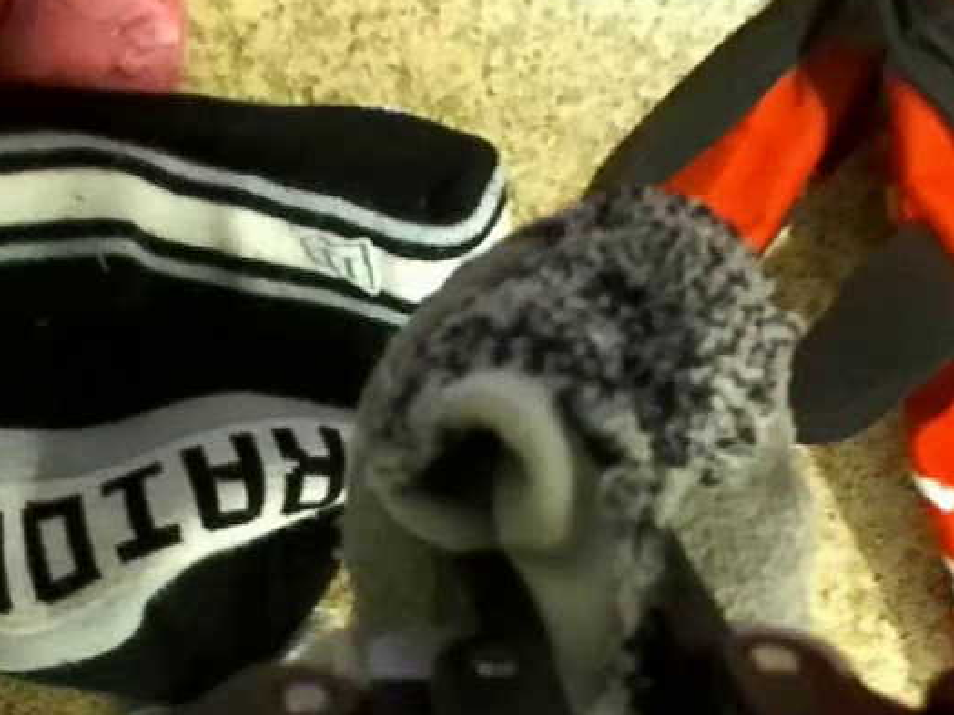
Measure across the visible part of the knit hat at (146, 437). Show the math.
True span ≈ 17.6 cm
Edges: (132, 696), (165, 94)
Span in the image = √((165 − 132)² + (696 − 94)²) = 603 px
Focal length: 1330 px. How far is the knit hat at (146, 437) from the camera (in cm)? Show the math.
Distance = focal length × true span / span in the image = 1330 × 17.6 / 603 = 38.8 cm
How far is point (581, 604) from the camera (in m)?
0.141
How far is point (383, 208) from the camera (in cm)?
38.7
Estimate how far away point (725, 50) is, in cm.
39.4
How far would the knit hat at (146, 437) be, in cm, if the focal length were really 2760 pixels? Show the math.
Distance = focal length × true span / span in the image = 2760 × 17.6 / 603 = 80.6 cm
